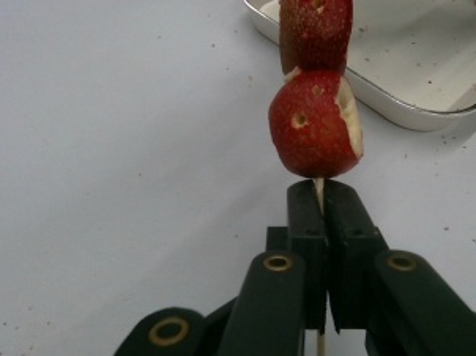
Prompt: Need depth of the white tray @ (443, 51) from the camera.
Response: 19.9 centimeters

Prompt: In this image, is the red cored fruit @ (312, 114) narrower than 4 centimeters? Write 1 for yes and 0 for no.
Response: 1

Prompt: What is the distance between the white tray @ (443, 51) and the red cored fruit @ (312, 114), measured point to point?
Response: 16.6 centimeters

